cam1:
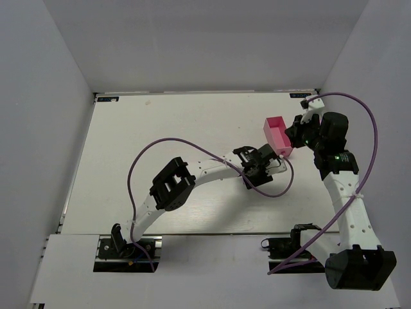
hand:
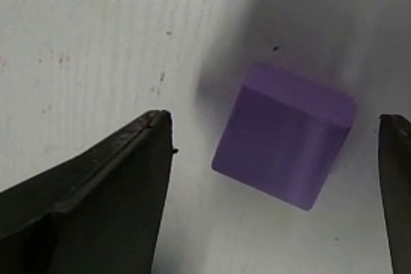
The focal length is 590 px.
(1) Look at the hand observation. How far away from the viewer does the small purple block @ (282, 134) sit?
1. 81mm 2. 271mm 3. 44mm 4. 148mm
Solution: 4
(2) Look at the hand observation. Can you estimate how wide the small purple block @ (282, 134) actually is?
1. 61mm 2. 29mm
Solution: 2
